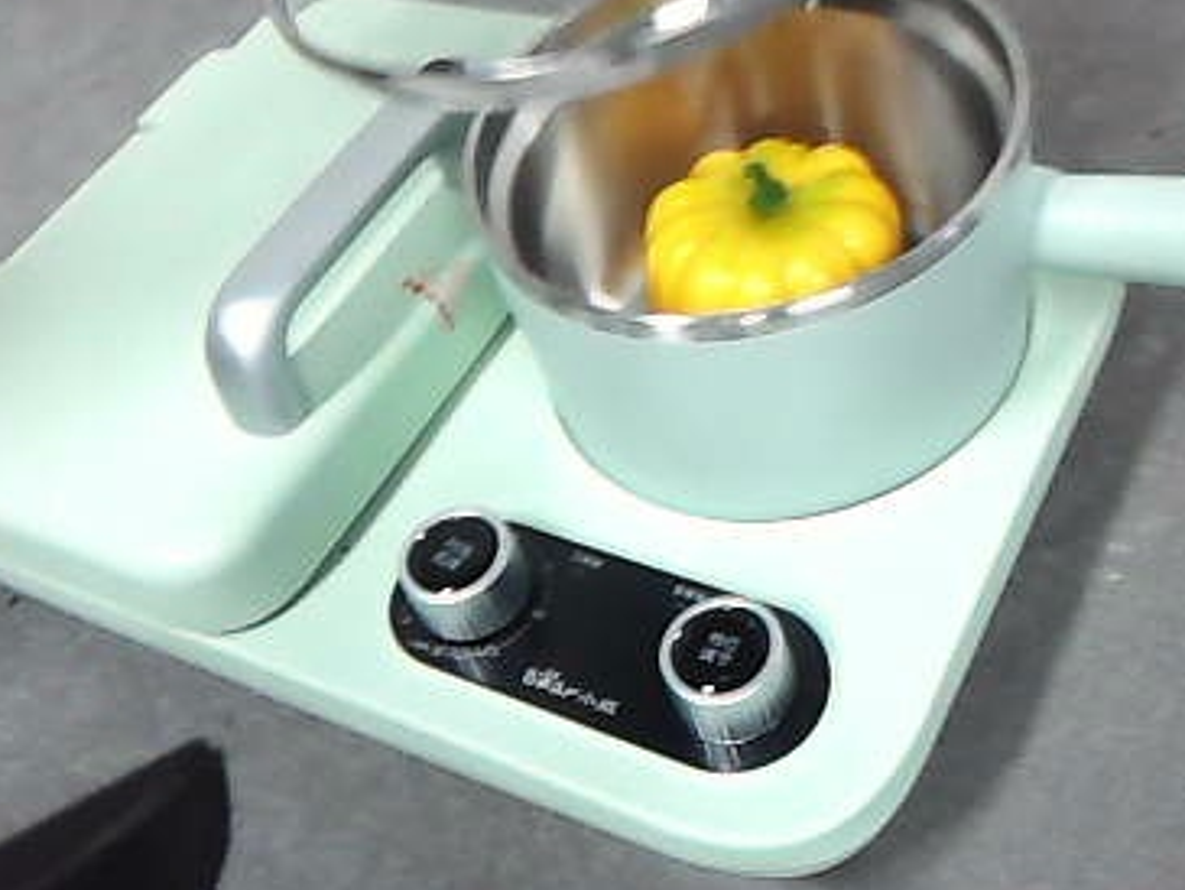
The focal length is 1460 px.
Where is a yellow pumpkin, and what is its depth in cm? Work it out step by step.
Position in the image: (764, 225)
Edge pixels: (648, 250), (891, 193)
Apparent size = sqrt((891 - 648)**2 + (250 - 193)**2) = 250 px
Physical size ~ 7.3 cm
Depth = focal length * physical size / apparent size = 1460 * 7.3 / 250 = 42.6 cm
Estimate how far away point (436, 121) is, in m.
0.450
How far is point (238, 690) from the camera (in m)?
0.481
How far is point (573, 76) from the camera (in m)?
0.367
